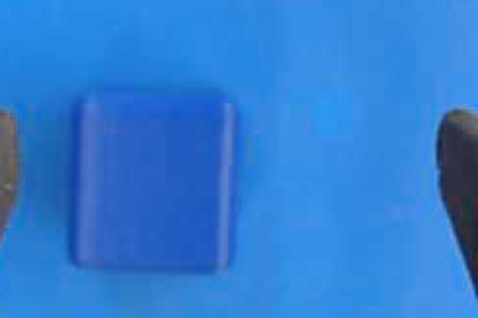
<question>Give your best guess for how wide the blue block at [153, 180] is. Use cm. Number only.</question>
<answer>3.8</answer>
